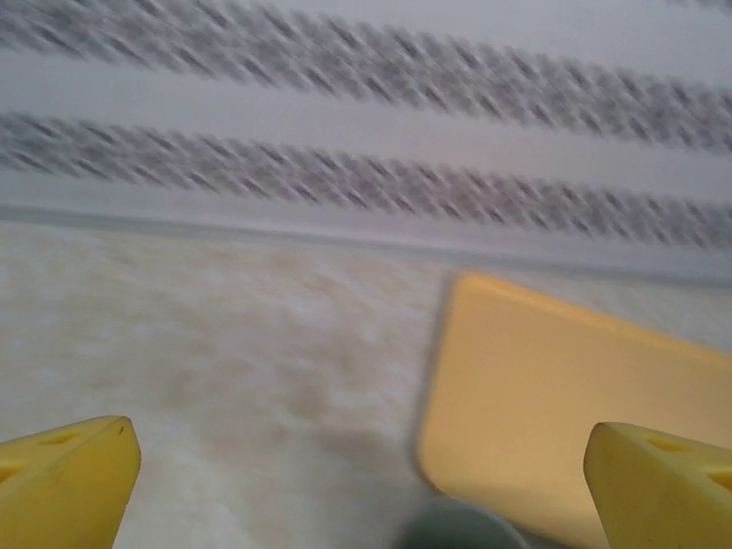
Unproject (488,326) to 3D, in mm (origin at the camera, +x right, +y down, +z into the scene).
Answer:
(142, 52, 488)

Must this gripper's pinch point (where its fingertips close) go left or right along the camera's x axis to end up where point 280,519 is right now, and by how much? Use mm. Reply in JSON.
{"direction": "left", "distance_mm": 56}

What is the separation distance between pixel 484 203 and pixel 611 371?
0.774 ft

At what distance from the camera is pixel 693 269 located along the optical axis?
64.8 cm

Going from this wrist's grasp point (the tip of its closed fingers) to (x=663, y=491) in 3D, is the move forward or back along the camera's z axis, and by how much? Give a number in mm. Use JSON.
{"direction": "back", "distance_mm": 22}

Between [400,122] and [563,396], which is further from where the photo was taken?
[400,122]

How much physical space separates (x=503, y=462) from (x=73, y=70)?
1.743 ft

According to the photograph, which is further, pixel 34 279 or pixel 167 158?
pixel 167 158

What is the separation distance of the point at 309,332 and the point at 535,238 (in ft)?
1.106

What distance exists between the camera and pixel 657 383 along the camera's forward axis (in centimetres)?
46.9

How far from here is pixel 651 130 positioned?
0.497m

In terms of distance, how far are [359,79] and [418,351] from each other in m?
0.277

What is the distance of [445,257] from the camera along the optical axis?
58.1 centimetres

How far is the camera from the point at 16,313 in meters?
0.406

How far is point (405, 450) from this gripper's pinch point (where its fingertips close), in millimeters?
303

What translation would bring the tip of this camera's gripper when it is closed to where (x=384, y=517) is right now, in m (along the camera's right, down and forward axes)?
(0.019, 0.144, 0.240)

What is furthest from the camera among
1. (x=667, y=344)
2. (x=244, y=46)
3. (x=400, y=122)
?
(x=667, y=344)

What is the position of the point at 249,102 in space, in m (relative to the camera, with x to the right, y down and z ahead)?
(-0.110, -0.178, 0.454)

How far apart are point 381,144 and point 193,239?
23.8cm

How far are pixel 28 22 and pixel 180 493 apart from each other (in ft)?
1.386

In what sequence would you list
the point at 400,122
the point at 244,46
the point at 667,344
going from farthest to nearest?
the point at 667,344
the point at 400,122
the point at 244,46

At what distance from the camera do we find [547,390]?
0.439 metres

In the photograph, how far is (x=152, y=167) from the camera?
498mm

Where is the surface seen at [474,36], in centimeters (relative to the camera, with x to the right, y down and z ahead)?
(10.9, -22.9, 42.2)

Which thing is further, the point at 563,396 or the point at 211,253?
the point at 211,253

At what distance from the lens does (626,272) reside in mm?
632

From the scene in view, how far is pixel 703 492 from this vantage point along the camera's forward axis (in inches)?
2.51
